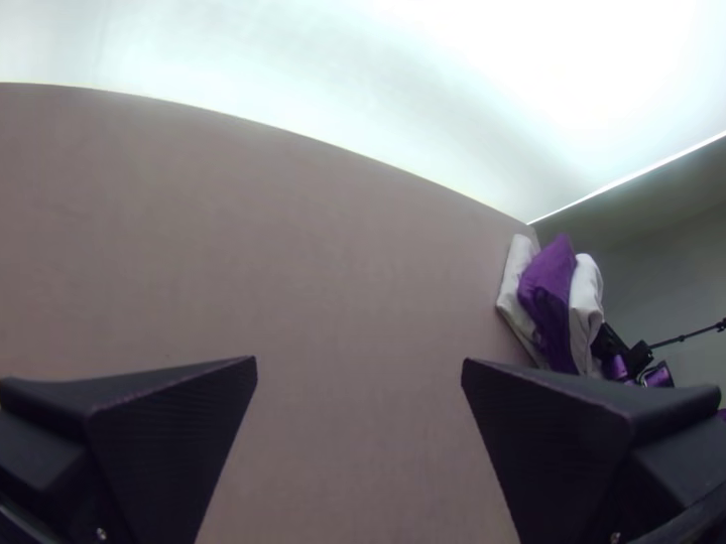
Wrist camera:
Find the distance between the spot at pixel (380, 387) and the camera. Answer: approximately 0.349 m
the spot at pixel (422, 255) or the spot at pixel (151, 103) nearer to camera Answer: the spot at pixel (151, 103)
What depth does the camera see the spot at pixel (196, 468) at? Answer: approximately 0.066 m
